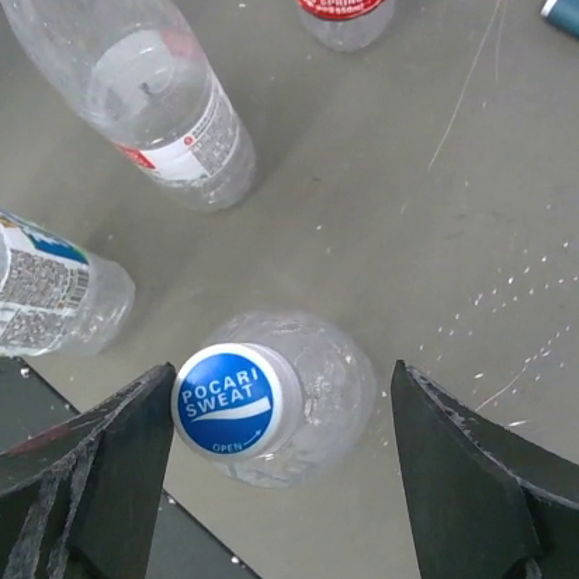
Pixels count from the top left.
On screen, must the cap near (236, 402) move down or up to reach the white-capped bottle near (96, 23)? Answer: Up
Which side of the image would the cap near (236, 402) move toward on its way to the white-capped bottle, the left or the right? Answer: Left
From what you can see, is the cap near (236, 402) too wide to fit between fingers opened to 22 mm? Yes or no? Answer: Yes
